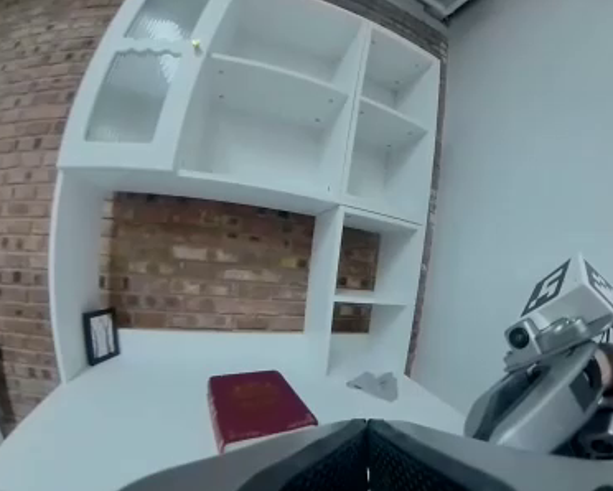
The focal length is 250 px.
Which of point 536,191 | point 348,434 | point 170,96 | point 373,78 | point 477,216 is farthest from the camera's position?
point 373,78

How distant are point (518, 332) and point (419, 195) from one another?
0.68 metres

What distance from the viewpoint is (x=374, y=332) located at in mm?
879

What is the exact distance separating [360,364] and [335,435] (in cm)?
78.9

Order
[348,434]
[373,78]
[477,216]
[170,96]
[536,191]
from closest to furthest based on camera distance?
1. [348,434]
2. [170,96]
3. [536,191]
4. [477,216]
5. [373,78]

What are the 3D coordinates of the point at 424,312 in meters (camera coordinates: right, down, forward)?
(0.530, 0.293, 1.014)

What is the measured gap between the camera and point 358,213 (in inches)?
27.15

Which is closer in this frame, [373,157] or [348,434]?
[348,434]

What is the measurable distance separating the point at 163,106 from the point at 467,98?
1.20m

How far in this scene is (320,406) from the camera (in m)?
0.52

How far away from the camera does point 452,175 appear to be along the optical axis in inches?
39.43

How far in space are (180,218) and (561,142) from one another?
1.29 meters

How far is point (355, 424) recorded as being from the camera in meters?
0.09

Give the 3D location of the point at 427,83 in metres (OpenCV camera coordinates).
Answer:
(0.408, -0.622, 0.803)

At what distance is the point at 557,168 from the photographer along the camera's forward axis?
0.56 metres

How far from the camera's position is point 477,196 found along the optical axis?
0.86 meters

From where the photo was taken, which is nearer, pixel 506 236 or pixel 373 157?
pixel 506 236

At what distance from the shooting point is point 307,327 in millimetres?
836

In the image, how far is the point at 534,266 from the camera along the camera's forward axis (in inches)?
23.31

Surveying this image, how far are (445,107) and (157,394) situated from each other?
5.255 ft

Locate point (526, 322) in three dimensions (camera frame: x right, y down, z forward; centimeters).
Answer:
(18.1, 5.7, 15.0)

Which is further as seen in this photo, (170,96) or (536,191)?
(536,191)

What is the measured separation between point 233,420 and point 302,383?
1.069 feet
